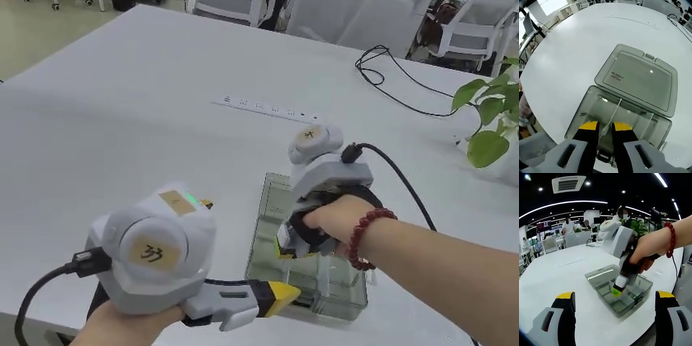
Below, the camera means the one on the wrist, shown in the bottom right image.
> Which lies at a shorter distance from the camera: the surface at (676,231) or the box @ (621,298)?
the surface at (676,231)
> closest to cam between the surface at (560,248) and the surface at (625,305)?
the surface at (625,305)
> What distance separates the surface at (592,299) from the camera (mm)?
235 millimetres
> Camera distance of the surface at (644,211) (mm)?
4280 millimetres
